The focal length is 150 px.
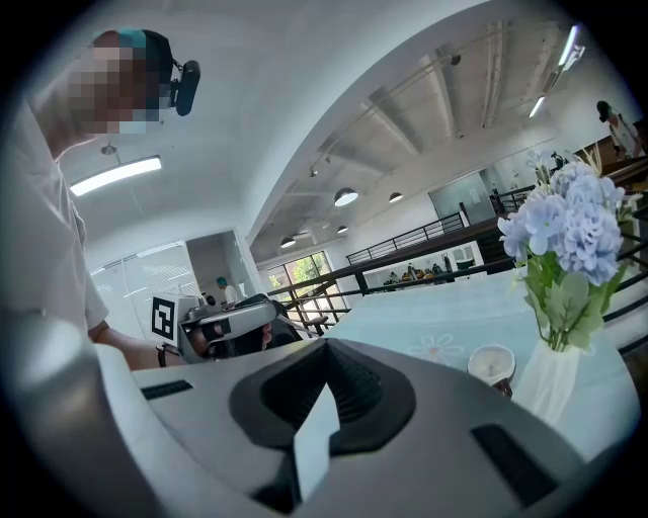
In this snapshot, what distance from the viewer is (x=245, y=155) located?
6.913 feet

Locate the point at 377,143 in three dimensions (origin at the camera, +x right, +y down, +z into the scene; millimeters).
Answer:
(1364, -3201, 3428)

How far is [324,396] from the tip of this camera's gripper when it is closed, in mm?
415

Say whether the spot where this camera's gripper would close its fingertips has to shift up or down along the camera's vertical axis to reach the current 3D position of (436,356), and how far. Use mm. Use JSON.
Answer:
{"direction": "down", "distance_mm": 208}

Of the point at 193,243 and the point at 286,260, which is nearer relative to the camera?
the point at 193,243

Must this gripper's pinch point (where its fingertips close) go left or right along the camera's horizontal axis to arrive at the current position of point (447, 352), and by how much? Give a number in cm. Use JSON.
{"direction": "right", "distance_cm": 33.6}

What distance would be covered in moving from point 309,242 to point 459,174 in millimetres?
5858

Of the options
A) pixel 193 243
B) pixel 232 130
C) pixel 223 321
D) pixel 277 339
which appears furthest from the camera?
pixel 193 243

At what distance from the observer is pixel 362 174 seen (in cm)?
458.1

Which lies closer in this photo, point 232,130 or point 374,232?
point 232,130

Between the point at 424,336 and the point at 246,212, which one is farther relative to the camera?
the point at 246,212

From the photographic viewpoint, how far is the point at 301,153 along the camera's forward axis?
129.7 cm

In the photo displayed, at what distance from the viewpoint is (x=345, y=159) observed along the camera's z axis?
361.9 centimetres

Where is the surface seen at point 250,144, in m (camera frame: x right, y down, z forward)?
(-1.185, -1.826, 1.895)

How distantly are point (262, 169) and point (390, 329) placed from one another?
2263mm

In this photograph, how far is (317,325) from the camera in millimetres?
1099

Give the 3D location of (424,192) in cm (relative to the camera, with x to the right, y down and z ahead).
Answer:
(358.8, -251.2, 477.2)

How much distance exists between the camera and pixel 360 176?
4663 millimetres

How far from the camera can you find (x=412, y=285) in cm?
93.2

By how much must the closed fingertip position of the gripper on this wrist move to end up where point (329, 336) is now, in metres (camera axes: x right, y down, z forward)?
(0.021, 0.316, 0.598)

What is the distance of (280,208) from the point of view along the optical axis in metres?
4.491

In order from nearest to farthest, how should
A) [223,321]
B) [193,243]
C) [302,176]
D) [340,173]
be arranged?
[223,321] → [193,243] → [302,176] → [340,173]

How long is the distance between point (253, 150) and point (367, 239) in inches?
207.30

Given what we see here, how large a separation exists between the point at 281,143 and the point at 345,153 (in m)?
2.813

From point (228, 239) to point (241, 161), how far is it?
1543 millimetres

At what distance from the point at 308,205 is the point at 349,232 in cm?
221.2

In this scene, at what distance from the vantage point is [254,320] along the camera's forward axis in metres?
0.181
